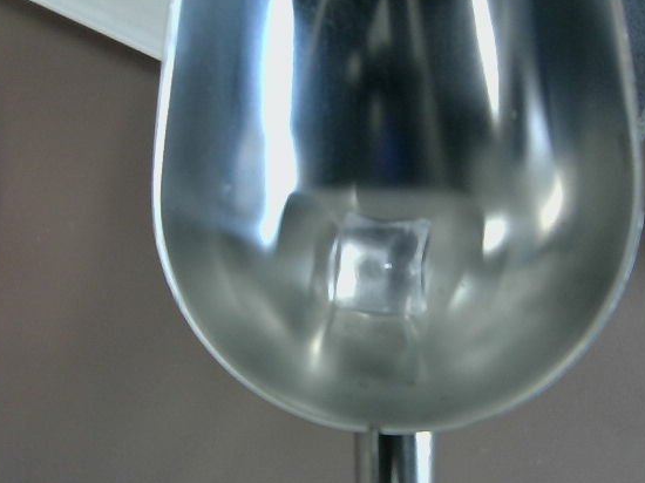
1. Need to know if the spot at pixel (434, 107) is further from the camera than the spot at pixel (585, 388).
no
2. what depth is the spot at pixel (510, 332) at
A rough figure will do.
Its depth is about 13 cm.
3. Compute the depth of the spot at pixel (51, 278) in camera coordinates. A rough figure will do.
Roughly 31 cm.
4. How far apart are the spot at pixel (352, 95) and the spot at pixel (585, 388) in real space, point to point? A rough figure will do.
~26 cm
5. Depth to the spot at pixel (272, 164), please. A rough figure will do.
That's 13 cm.
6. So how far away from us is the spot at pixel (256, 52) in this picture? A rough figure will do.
The camera is 13 cm from the spot at pixel (256, 52).
